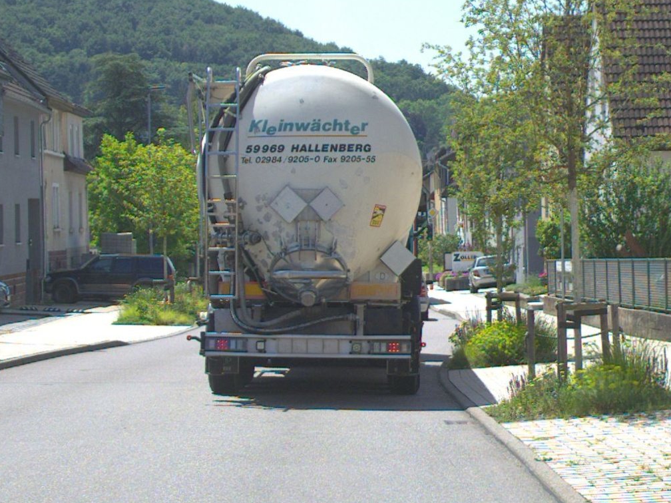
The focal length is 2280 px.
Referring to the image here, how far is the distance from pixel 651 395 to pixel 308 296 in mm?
4946

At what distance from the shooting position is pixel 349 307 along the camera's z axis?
25.2 metres

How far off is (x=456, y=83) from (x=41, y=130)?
4193 centimetres

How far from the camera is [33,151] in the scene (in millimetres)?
73132

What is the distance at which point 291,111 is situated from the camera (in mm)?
24667

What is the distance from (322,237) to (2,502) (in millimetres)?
10618

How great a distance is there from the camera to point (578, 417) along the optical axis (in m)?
21.2

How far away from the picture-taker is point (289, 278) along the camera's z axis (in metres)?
24.9

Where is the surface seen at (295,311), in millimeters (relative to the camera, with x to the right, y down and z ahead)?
(-445, 658, 25231)

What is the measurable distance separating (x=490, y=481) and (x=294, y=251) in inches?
363

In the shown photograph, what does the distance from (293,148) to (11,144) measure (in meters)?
45.0

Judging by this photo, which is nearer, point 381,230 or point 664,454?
point 664,454

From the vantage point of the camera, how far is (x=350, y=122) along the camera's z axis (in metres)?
24.6

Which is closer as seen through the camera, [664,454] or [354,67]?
[664,454]

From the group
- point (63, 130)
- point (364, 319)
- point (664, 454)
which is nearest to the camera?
point (664, 454)

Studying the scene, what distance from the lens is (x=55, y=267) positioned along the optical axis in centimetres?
8027

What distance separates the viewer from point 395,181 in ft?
80.9

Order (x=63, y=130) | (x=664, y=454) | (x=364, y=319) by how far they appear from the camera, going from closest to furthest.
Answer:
1. (x=664, y=454)
2. (x=364, y=319)
3. (x=63, y=130)

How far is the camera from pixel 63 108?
256 feet

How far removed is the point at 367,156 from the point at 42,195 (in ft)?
168

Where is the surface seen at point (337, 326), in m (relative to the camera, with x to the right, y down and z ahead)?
(0.02, 0.81, 24.92)

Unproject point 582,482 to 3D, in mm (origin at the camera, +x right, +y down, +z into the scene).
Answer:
(1674, 1556, 15403)
